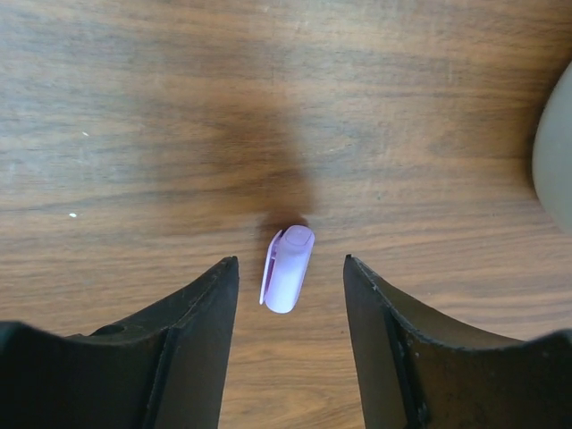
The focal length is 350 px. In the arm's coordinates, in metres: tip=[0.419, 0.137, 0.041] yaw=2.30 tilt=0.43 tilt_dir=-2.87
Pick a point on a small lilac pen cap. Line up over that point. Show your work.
Small lilac pen cap: at (289, 254)
Spot straight below the gripper: (285, 249)
Error right in the image ≈ 0.001 m
Error up in the image ≈ -0.001 m
Image right, in the arm's axes = (cos(yaw), sin(yaw)) = (cos(2.30), sin(2.30)) = (-0.666, 0.746)
Image up, in the arm's axes = (-sin(yaw), cos(yaw)) = (-0.746, -0.666)
Move = error right × image right + error up × image up = 0.001 × (-0.666, 0.746) + (-0.001) × (-0.746, -0.666) = (0.000, 0.001) m
New position = tip + move = (0.419, 0.137) + (0.000, 0.001) = (0.419, 0.138) m
Length of the move = √(0.000² + 0.001²) = 0.001 m
Lined up before moving (within 0.02 m)? 0.001 < 0.02, so yes
